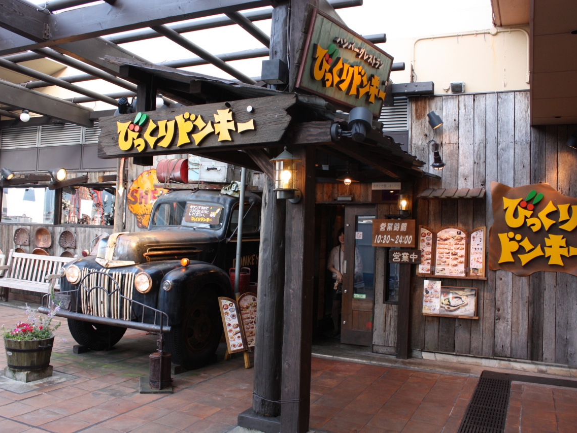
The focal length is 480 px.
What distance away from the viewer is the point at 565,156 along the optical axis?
19.6 feet

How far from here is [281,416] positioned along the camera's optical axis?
12.6ft

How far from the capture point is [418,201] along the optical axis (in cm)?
661

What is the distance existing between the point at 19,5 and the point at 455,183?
223 inches

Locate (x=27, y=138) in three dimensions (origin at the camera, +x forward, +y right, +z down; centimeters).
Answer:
(1026, -566, -169)

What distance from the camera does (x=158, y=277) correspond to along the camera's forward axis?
17.7 feet

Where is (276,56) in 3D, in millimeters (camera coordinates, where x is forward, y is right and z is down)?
(4468, -110, -1502)

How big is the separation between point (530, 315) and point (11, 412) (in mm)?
5823

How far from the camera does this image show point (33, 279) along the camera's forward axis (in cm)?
917

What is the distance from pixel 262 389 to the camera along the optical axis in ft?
13.6

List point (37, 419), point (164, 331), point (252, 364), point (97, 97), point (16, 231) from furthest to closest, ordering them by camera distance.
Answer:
point (16, 231) → point (97, 97) → point (252, 364) → point (164, 331) → point (37, 419)

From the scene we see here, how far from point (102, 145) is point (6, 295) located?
6920 mm

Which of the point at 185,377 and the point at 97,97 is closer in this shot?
the point at 185,377

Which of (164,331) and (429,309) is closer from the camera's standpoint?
(164,331)

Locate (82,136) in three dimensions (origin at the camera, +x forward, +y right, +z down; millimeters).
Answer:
(9730, -4238, -1648)

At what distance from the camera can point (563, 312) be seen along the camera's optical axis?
5921mm

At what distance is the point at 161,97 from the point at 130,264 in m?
3.75

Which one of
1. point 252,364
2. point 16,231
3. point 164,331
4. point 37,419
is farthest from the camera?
point 16,231

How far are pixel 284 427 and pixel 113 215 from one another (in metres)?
6.71

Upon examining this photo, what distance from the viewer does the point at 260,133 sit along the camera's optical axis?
3.81 meters

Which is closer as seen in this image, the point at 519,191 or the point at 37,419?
the point at 37,419

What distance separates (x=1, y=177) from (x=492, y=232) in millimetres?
9363

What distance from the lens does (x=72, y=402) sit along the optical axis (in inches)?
176
